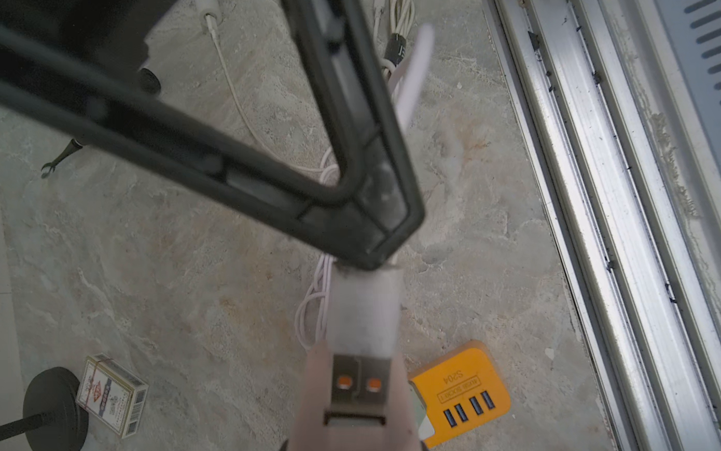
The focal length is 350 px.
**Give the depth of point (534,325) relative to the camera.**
10.5 in

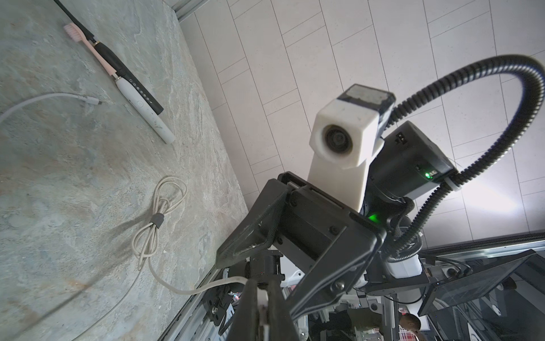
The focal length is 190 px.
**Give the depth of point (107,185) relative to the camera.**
11.3 in

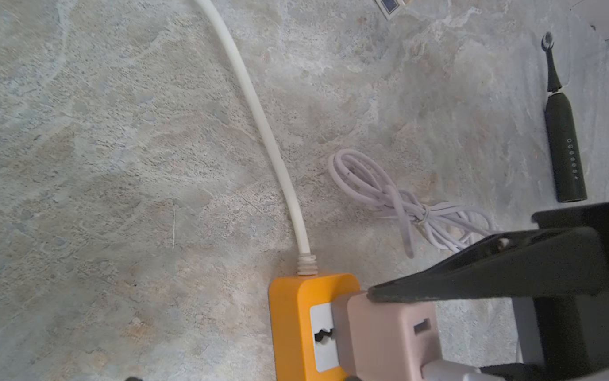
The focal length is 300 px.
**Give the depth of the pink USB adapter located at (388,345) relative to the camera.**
6.1 in

